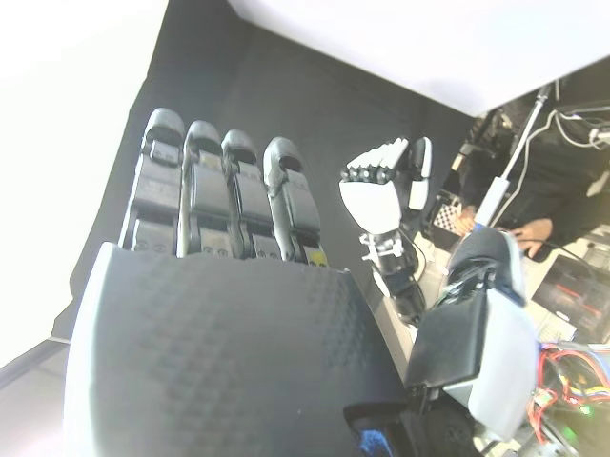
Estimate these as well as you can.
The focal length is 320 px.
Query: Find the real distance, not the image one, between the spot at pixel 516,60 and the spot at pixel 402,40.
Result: Best guess: 189 millimeters.
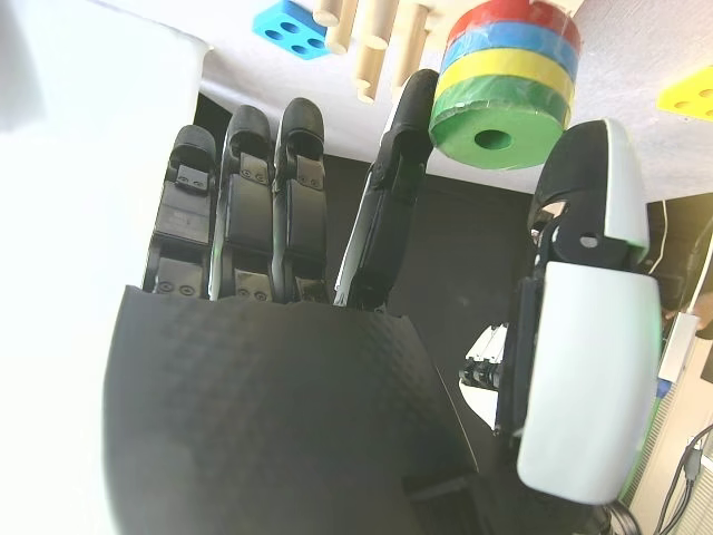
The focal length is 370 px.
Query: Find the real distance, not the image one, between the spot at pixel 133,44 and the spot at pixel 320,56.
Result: Best guess: 163 millimeters.
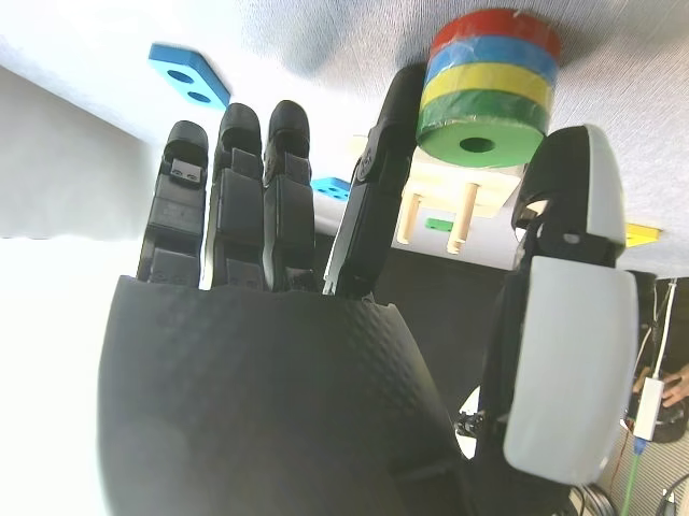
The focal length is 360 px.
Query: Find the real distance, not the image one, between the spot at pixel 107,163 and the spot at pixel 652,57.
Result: Best guess: 466 millimeters.
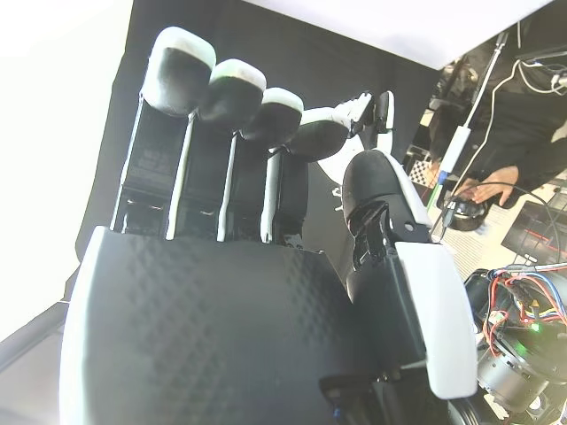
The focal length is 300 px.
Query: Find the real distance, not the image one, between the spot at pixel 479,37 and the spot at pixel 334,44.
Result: Best guess: 421 millimeters.
